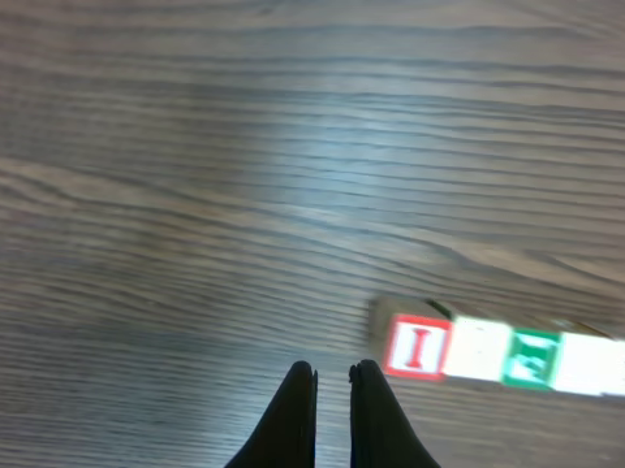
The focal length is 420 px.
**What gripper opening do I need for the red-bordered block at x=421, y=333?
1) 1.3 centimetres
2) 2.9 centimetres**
2) 2.9 centimetres

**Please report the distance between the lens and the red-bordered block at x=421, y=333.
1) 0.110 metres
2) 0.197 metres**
2) 0.197 metres

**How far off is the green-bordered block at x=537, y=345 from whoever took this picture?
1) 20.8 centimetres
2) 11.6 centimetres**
1) 20.8 centimetres

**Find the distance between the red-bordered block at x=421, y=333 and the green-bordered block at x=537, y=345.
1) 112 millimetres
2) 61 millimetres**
2) 61 millimetres

